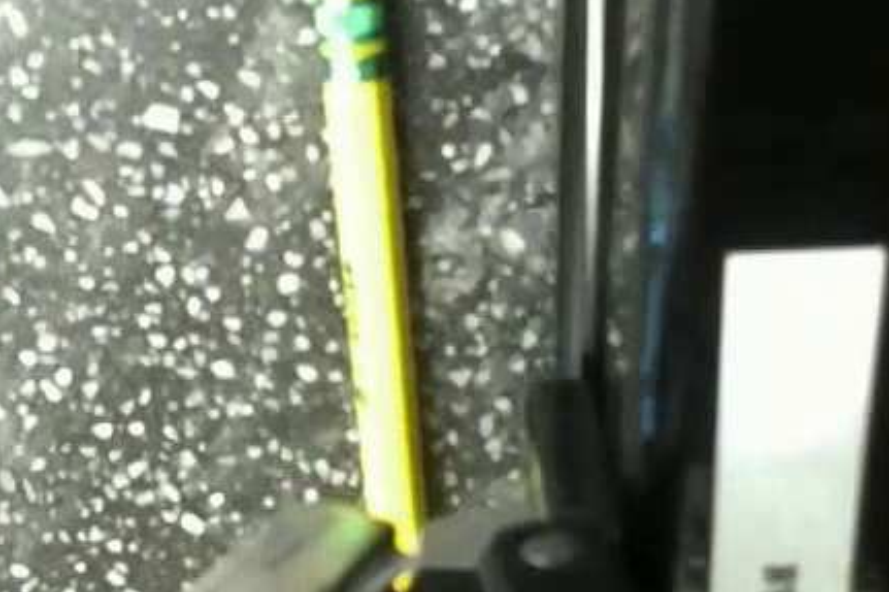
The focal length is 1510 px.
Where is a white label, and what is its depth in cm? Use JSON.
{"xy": [799, 296], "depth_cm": 12.1}
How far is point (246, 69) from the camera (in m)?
0.17
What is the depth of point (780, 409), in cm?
12.5
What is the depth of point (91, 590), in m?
0.20
